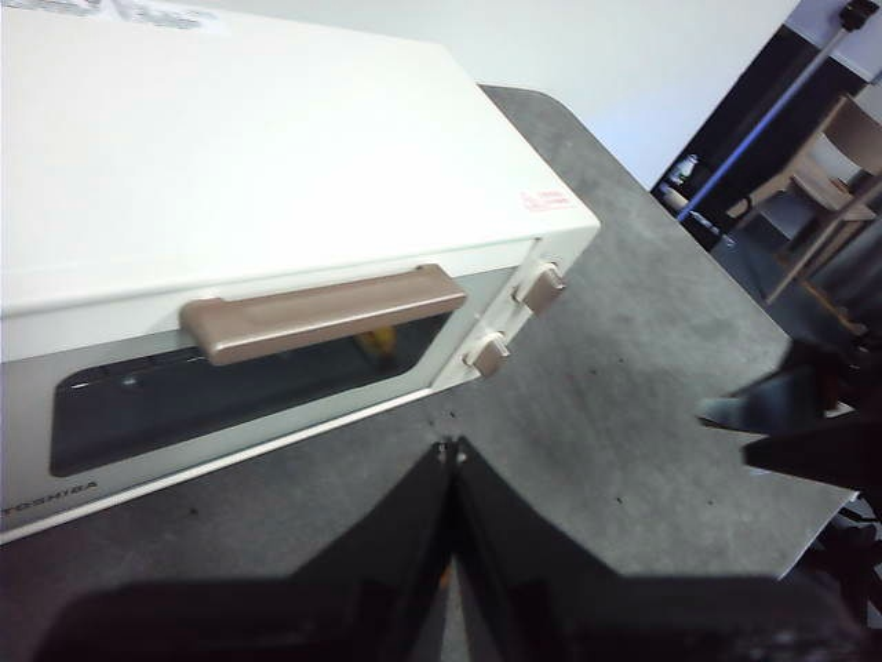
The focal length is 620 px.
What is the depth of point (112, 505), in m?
0.35
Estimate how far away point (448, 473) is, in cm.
11.1
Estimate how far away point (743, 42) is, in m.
1.41
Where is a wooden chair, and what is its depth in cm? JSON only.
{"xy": [827, 173], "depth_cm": 269.3}
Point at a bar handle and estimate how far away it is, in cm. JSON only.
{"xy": [324, 313], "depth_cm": 27.1}
